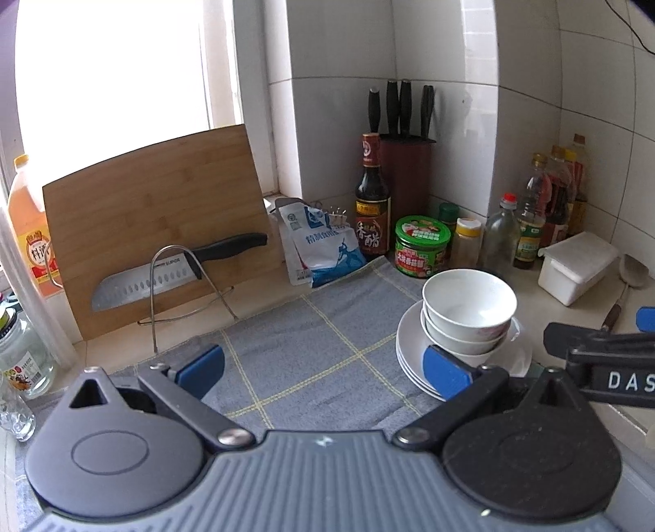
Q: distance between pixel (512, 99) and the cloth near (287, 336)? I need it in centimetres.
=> 58.6 cm
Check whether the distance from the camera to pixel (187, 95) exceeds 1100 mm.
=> no
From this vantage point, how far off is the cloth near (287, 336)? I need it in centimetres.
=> 44.5 cm
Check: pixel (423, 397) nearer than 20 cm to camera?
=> no
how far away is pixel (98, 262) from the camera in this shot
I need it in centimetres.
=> 36.2 cm
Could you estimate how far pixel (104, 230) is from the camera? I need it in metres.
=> 0.363 m
